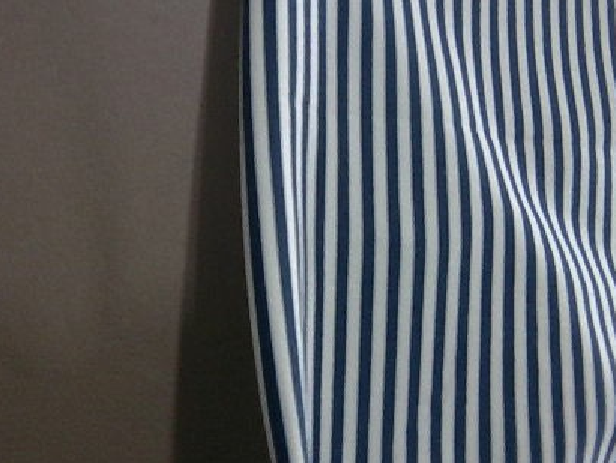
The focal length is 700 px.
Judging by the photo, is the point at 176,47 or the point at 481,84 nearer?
the point at 176,47

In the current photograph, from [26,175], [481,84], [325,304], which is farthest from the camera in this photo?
[481,84]

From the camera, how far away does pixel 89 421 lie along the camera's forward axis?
0.486 feet

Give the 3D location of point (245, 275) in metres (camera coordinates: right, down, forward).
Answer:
(-0.015, 0.010, 0.165)

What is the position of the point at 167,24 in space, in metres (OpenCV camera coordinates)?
(-0.033, -0.048, 0.158)

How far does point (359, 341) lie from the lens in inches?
6.93

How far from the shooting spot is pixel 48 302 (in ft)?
0.475

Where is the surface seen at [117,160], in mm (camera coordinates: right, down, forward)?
(-42, -16, 152)

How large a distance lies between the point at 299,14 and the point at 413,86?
36 millimetres

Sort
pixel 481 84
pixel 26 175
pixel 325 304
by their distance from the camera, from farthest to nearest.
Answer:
1. pixel 481 84
2. pixel 325 304
3. pixel 26 175

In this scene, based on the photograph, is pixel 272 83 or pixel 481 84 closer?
pixel 272 83

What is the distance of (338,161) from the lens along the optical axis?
17.7 cm

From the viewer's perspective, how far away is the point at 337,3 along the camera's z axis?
0.582 ft

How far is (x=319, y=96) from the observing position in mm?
175

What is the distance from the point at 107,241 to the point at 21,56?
4.4 cm

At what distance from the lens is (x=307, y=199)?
0.174m

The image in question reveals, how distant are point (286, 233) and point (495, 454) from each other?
0.085m

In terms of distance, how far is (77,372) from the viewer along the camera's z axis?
0.483 ft

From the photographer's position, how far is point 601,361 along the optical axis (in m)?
0.200

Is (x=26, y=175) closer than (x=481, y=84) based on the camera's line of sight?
Yes

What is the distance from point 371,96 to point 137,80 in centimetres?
6.1

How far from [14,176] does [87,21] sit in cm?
3.8

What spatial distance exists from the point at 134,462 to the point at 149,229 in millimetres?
51
